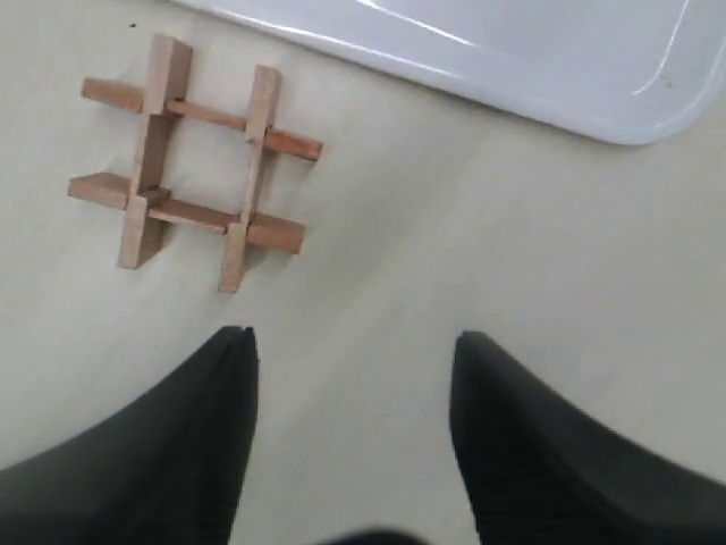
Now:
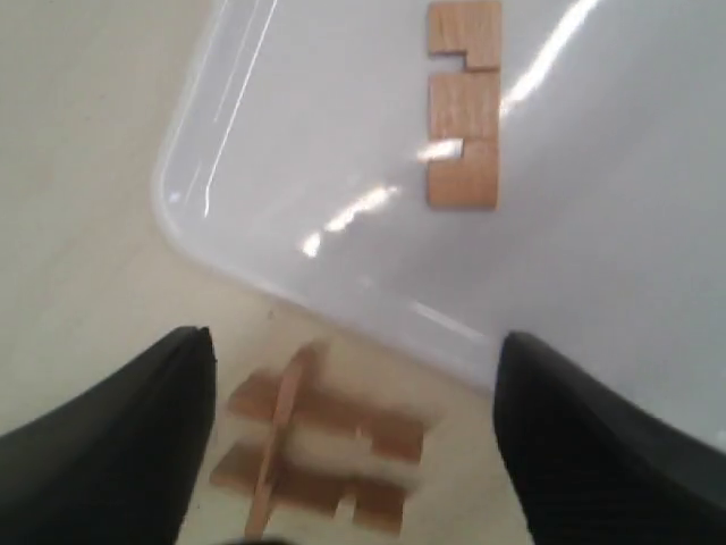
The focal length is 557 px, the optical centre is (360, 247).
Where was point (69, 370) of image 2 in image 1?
out of view
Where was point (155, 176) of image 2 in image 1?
out of view
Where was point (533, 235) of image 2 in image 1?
out of view
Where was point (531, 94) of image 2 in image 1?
out of view
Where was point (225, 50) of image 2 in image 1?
out of view
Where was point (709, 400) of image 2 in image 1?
[624, 36]
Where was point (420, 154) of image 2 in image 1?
out of view
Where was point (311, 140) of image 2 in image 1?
out of view
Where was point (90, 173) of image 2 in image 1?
out of view
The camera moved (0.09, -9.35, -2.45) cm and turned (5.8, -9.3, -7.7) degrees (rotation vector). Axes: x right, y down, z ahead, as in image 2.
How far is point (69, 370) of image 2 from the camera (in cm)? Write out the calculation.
In image 1: out of view, so can't triangulate
Depth by eye ≈ 24.4 cm
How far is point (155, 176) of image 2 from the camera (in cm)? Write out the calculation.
In image 1: out of view, so can't triangulate
Depth by eye ≈ 22.4 cm
